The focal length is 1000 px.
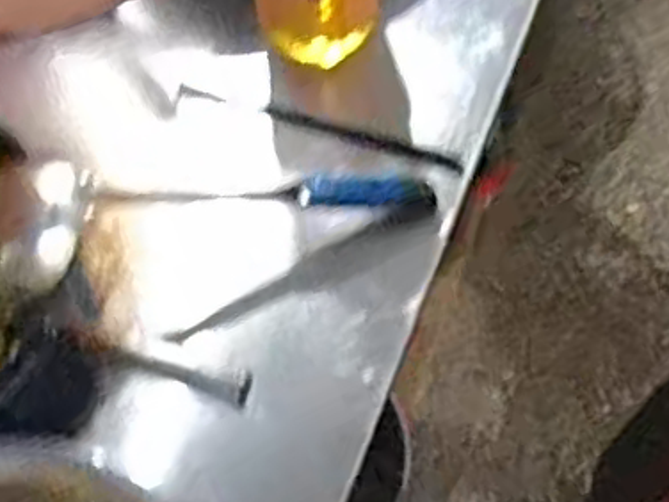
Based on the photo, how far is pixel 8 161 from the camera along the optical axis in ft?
2.824

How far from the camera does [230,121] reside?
0.948 meters

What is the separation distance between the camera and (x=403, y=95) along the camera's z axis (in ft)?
3.068

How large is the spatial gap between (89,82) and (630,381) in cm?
104.3

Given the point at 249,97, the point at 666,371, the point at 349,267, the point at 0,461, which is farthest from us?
the point at 666,371

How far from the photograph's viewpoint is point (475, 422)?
1.565m

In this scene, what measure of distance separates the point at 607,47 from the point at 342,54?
1.124 m

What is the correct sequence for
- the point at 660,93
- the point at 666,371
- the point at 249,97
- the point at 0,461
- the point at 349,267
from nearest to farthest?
the point at 0,461 < the point at 349,267 < the point at 249,97 < the point at 666,371 < the point at 660,93

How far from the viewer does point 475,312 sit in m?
1.668

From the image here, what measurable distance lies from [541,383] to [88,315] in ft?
3.257

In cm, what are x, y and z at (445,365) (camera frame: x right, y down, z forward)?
(17.7, 18.4, 160.3)

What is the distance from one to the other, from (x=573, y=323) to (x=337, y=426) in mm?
954

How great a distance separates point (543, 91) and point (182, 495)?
4.330ft

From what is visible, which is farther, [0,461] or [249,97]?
[249,97]

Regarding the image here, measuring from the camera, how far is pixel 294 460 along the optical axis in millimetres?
778

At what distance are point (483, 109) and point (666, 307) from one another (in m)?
0.864

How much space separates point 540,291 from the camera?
1.704 m

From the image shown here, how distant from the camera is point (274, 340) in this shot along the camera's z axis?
814mm

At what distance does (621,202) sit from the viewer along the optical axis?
179.2 centimetres

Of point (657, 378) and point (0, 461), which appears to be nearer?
point (0, 461)

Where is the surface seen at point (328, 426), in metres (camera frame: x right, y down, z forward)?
(-0.005, 0.139, 0.790)

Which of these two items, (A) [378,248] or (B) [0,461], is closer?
(B) [0,461]

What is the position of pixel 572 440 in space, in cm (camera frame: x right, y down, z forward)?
(36.6, 29.3, 154.6)
